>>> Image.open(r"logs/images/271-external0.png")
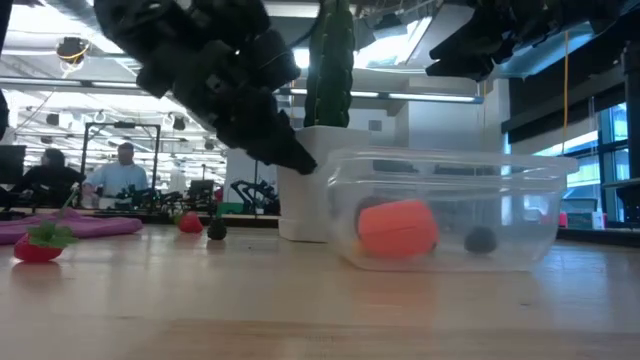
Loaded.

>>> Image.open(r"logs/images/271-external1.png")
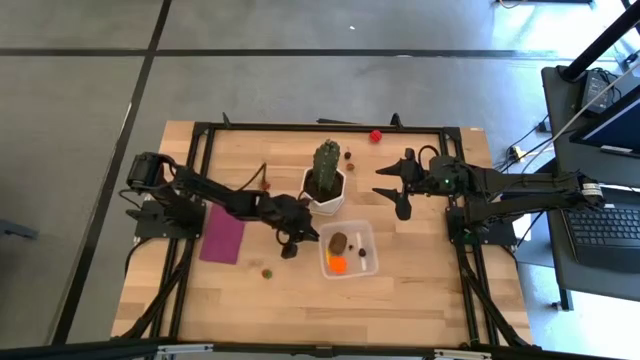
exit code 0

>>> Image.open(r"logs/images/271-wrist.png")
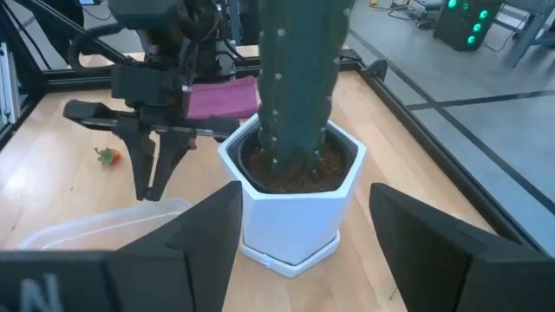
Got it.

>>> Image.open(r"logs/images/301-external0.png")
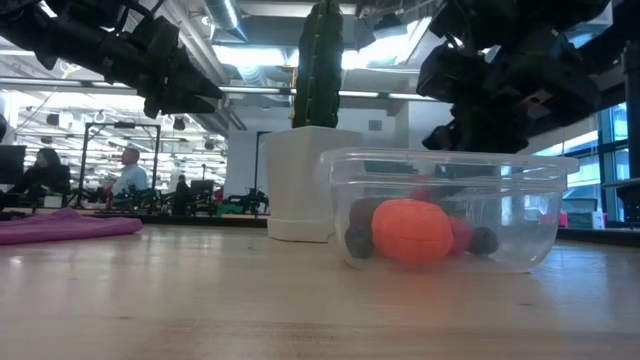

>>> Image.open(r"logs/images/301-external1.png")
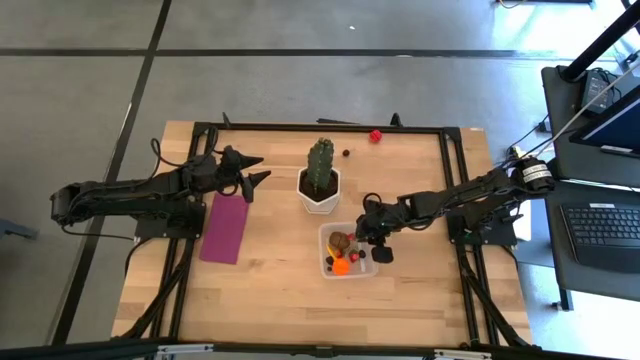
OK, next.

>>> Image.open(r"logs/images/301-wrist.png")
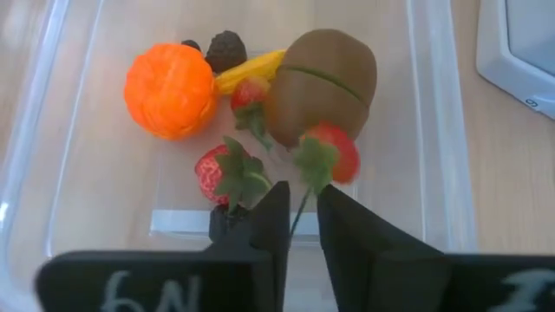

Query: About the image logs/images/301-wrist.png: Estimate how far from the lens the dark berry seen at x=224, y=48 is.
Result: 0.16 meters.
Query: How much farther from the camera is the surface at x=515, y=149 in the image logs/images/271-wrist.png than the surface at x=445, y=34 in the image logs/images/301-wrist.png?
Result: 1.55 meters.
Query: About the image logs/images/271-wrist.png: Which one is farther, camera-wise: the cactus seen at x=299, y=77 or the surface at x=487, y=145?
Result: The surface at x=487, y=145.
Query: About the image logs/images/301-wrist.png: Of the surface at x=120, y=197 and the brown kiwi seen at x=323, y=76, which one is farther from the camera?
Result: The surface at x=120, y=197.
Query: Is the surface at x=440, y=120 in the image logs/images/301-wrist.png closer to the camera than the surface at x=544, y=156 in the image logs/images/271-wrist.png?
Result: Yes.
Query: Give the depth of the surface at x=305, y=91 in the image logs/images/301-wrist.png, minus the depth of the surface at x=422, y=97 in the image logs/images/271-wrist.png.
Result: -2.09 meters.
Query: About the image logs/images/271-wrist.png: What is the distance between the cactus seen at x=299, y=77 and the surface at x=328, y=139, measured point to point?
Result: 0.12 meters.
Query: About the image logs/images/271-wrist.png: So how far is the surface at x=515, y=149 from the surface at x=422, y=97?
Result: 0.73 meters.
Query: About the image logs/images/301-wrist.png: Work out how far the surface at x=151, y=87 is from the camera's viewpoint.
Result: 0.14 meters.
